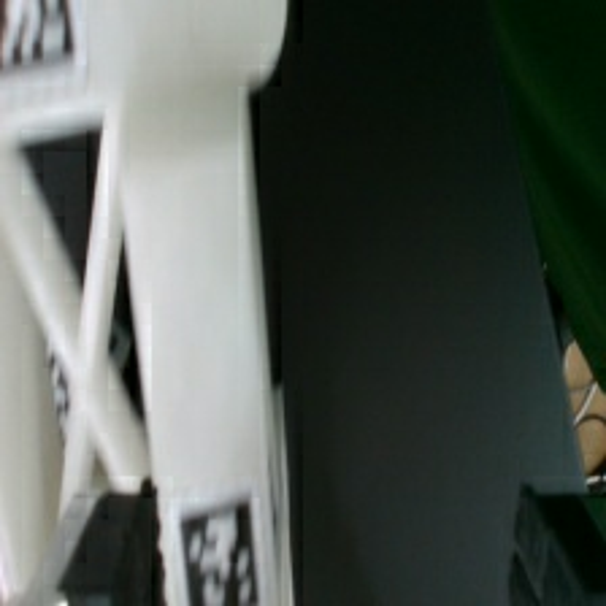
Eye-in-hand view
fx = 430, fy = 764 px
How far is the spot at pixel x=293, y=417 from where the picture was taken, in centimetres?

22.9

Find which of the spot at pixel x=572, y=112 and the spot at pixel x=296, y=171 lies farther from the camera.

spot at pixel x=572, y=112

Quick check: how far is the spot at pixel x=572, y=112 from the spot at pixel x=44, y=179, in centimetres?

53.9

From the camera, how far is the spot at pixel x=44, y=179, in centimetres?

19.7

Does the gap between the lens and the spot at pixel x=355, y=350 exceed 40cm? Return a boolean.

false

